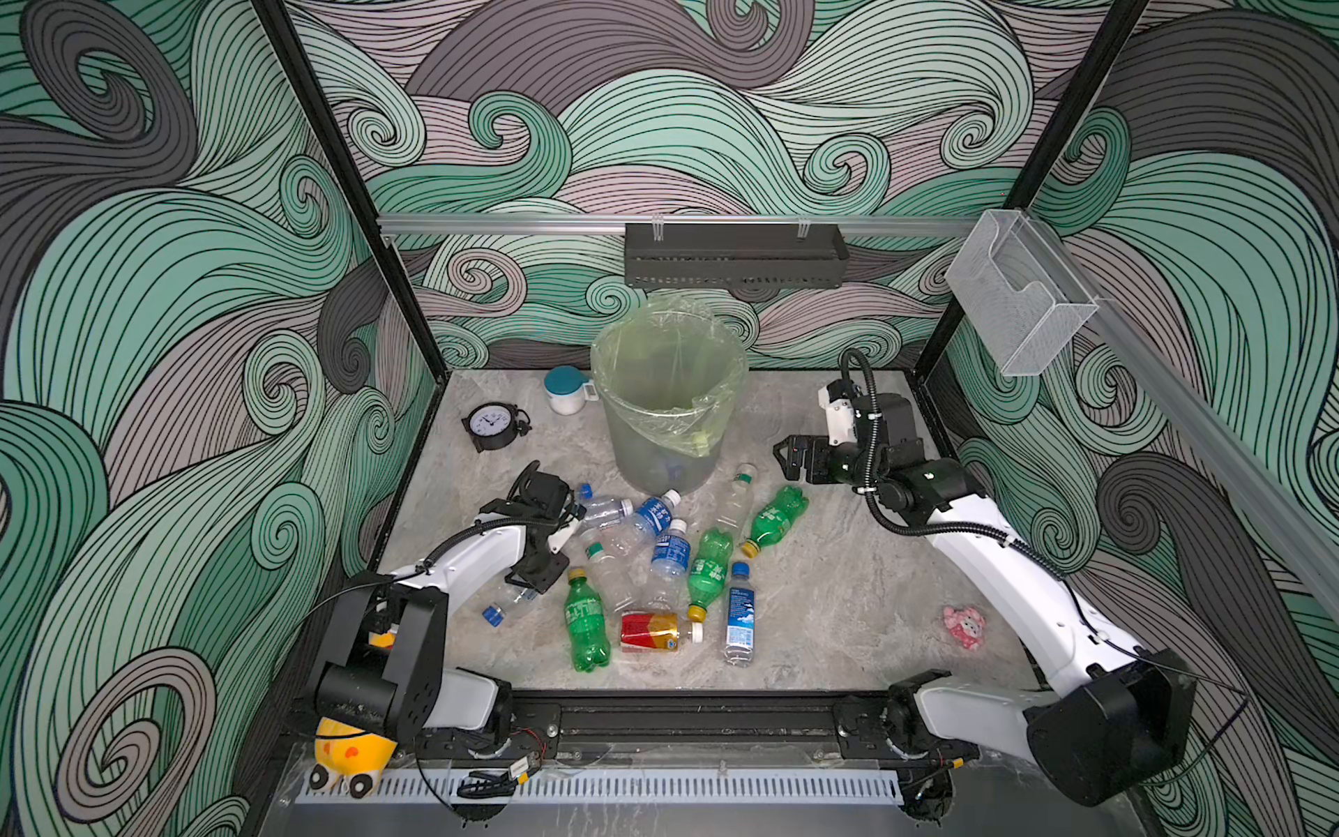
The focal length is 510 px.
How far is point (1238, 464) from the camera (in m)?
0.568
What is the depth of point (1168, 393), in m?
0.646
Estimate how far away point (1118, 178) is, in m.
0.748
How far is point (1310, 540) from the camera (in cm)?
51.0
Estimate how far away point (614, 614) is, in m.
0.812
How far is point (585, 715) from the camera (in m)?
0.775
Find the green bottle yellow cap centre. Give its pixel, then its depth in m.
(708, 570), 0.851 m
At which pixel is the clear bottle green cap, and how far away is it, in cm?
(731, 511), 100.4 cm
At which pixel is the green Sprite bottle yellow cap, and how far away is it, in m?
(584, 612), 0.808 m
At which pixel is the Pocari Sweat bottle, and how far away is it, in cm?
(671, 556), 87.3 cm
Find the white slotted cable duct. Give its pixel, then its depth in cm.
(554, 787), 71.2 cm
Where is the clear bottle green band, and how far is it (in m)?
(615, 586), 0.892 m
